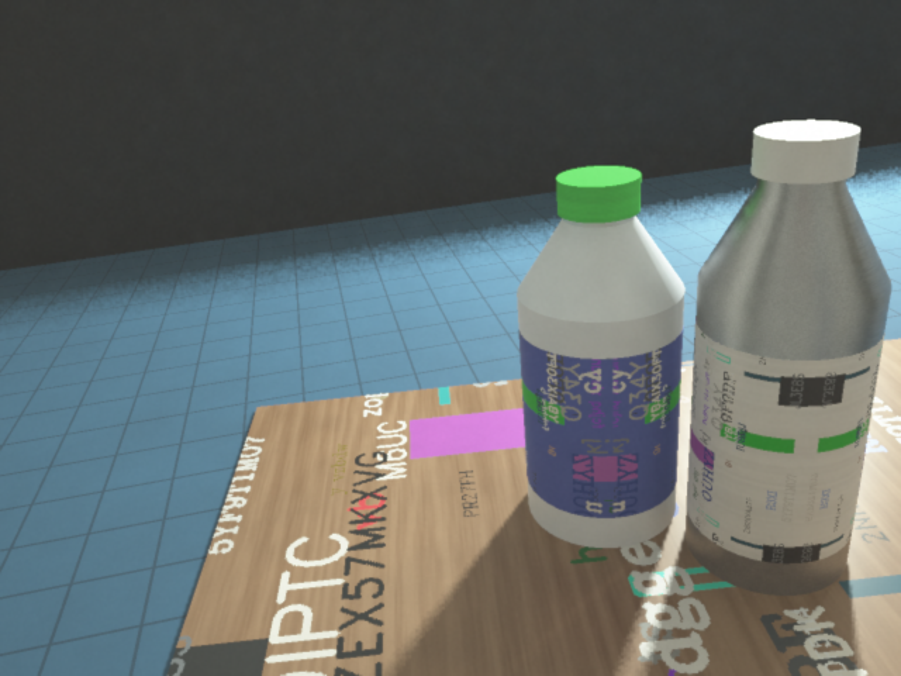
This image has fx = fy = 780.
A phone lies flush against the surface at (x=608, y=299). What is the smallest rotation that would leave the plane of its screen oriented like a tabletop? 57°.
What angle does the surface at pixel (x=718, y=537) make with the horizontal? 90°.
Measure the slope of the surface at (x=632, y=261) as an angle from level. 57°.
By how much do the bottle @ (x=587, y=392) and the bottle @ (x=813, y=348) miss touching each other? 0.2 inches.
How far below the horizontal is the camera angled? 25°.
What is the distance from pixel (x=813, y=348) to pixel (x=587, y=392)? 3.1 inches.
